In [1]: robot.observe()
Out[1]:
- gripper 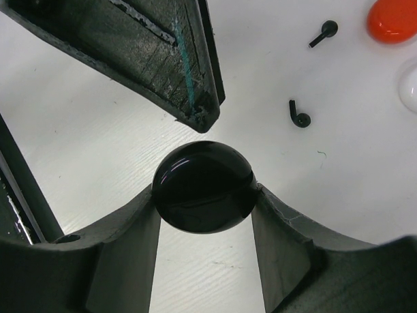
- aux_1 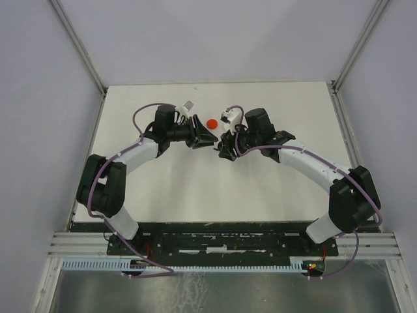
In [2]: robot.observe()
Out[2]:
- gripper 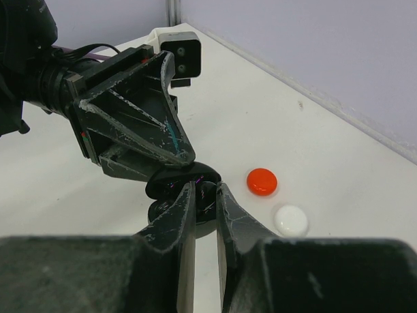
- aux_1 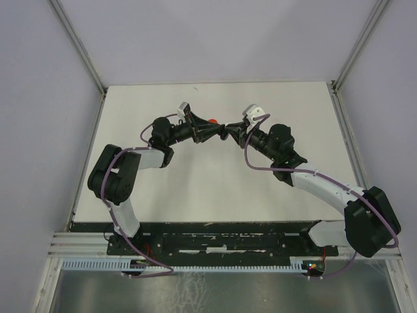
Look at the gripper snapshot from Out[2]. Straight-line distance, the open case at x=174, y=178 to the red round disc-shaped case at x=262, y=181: 286 mm.
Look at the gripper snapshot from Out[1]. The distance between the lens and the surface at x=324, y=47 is 277 mm.
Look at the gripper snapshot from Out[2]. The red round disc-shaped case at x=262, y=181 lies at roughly 425 mm from the camera.
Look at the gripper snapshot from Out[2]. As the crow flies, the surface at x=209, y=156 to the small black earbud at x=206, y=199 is 310 mm.
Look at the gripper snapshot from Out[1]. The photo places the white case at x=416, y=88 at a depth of 244 mm.
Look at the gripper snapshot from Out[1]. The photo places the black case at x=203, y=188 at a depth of 113 mm.
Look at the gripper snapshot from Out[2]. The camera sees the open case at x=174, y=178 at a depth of 161 mm.
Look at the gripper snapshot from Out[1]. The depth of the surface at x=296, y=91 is 281 mm.
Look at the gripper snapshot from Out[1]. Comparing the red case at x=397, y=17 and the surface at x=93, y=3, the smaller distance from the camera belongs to the surface at x=93, y=3.
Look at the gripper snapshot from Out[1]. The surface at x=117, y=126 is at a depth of 324 mm.
